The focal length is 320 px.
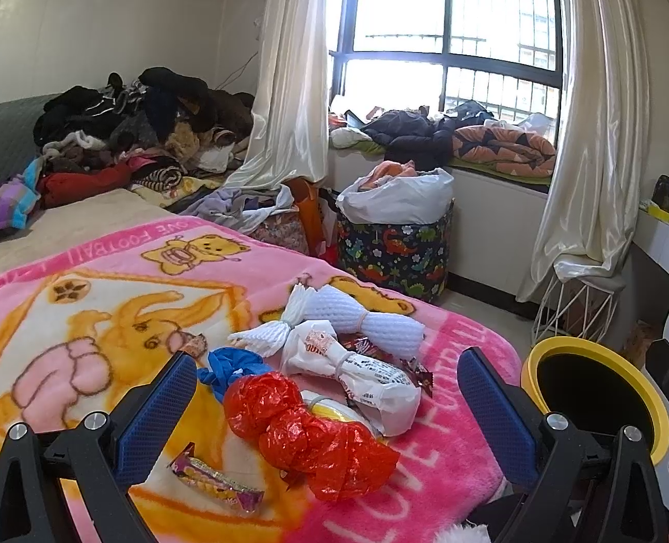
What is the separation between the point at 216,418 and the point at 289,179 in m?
1.586

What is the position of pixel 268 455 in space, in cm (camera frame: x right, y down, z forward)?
(-4.9, 13.8, 20.6)

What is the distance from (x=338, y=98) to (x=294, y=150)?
0.757 meters

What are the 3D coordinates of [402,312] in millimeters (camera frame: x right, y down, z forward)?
(106, 64, 484)

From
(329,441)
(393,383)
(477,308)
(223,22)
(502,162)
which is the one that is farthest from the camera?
(223,22)

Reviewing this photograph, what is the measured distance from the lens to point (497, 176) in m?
1.353

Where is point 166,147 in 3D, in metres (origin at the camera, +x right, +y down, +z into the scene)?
(-0.881, -0.656, 1.424)

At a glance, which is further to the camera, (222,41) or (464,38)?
(222,41)

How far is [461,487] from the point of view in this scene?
8.78 inches

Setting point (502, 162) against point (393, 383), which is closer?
point (393, 383)

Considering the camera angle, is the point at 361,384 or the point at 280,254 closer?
the point at 361,384

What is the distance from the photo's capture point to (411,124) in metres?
1.556

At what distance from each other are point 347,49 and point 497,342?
270.1 centimetres

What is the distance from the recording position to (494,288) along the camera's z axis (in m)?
1.521

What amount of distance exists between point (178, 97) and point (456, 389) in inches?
69.78

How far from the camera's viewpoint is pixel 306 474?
0.641 feet

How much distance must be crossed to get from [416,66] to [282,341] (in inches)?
96.69

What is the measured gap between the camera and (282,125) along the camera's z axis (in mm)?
1683

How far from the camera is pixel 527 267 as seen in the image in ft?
4.505

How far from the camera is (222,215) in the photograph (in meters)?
1.330

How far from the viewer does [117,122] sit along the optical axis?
4.072 feet

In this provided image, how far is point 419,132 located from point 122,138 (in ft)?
5.063

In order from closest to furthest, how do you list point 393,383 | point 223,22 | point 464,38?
point 393,383
point 464,38
point 223,22
